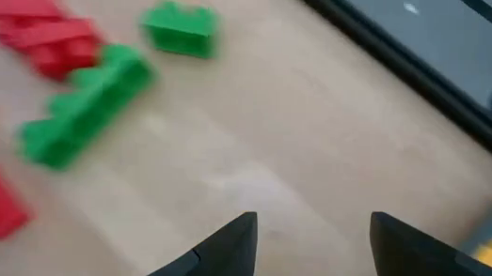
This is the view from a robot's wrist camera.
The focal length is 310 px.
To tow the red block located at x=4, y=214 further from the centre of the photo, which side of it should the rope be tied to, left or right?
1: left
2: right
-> 1: left
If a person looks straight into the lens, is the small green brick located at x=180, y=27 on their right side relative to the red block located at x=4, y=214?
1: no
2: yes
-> 1: no
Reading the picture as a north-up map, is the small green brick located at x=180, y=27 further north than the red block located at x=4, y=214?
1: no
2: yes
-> 2: yes
